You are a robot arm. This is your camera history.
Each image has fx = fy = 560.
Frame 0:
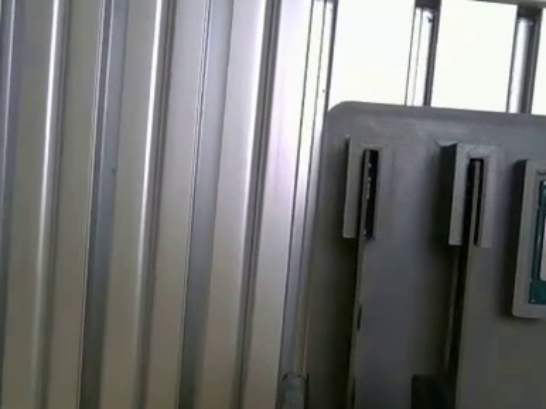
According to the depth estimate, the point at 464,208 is 0.185 m from the camera.
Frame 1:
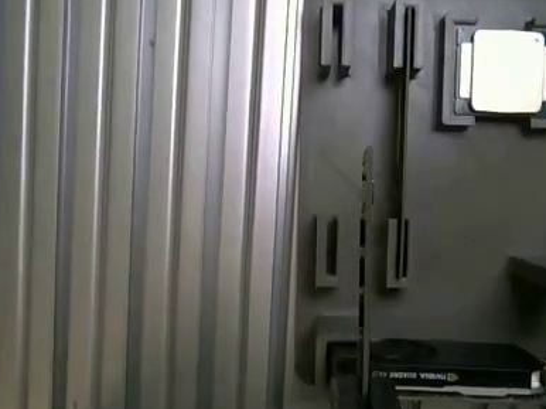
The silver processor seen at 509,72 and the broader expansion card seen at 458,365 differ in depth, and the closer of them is the broader expansion card.
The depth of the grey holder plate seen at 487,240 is 0.297 m.
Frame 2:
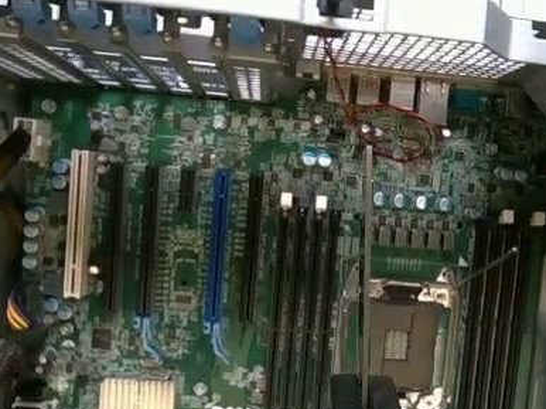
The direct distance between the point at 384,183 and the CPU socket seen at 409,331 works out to 0.096 m.
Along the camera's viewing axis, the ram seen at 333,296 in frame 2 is 0.344 m out.
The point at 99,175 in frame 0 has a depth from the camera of 0.226 m.
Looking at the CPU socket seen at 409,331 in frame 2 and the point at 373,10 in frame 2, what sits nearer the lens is the point at 373,10 in frame 2.
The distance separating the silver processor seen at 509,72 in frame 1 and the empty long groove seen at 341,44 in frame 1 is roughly 0.089 m.
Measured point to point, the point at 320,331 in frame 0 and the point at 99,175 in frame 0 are 0.106 m apart.
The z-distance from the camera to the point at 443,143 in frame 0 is 0.208 m.
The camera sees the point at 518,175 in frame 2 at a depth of 0.339 m.
